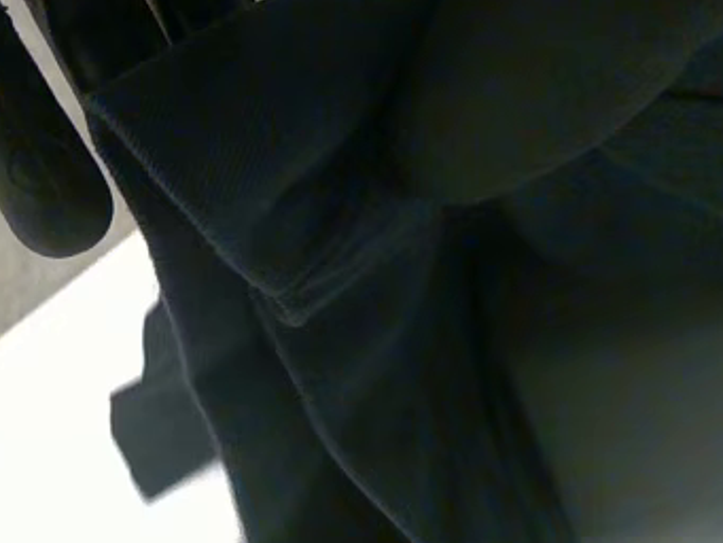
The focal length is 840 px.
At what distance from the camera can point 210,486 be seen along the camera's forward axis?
36.8cm

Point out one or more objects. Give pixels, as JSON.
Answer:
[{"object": "shorts", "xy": [382, 423]}]

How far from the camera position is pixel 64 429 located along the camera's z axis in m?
0.475

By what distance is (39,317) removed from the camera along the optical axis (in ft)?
2.097

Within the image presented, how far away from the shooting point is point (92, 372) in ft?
1.698

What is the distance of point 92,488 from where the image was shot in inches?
16.19
